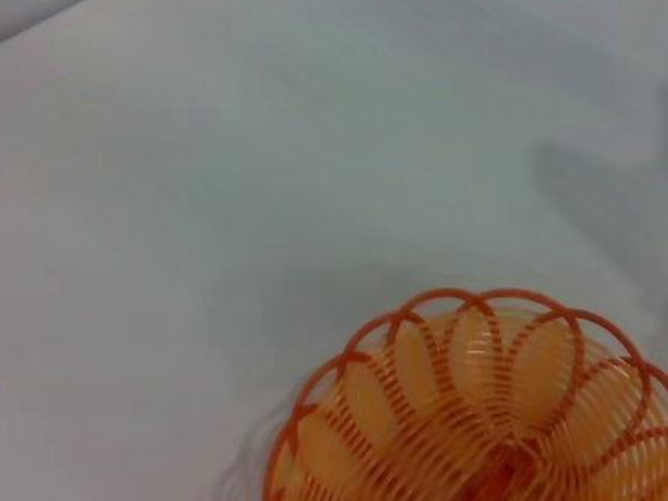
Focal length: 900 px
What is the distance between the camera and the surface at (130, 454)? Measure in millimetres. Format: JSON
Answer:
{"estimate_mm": 333}
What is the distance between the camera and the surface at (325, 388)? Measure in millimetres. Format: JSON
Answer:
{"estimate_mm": 364}
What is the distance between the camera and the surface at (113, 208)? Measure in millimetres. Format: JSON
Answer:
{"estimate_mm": 406}
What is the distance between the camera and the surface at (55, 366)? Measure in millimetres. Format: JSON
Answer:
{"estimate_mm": 350}
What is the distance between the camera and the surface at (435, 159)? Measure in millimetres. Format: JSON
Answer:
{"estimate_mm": 476}
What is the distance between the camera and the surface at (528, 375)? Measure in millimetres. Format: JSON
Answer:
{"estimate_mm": 369}
